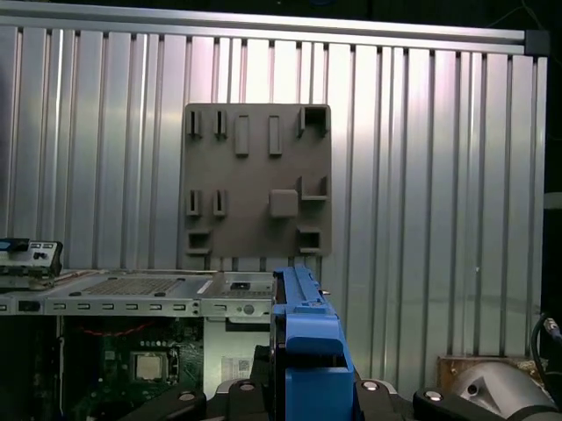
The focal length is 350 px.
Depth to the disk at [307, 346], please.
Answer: 10.7 cm
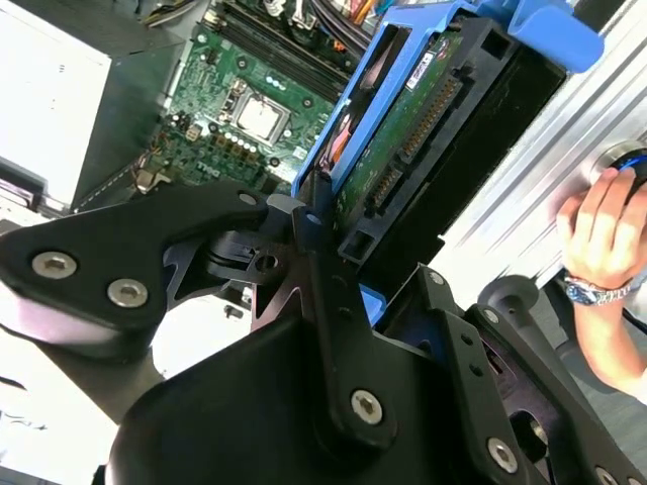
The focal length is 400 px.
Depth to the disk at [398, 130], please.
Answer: 12.1 cm
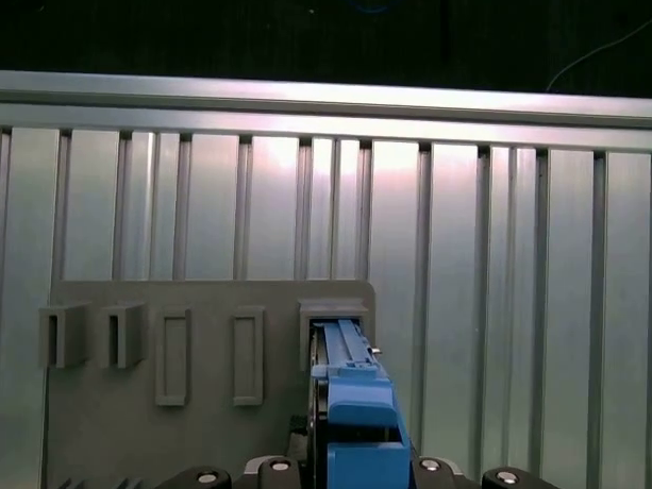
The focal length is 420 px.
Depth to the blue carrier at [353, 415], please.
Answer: 10.6 cm
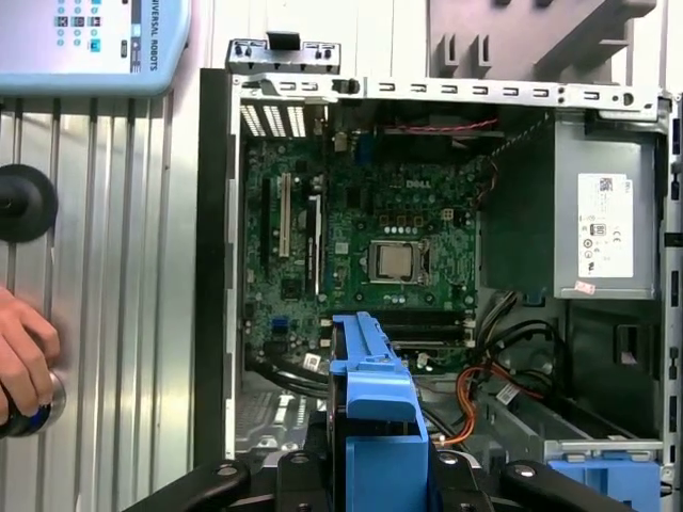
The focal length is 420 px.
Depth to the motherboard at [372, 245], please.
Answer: 44.1 cm
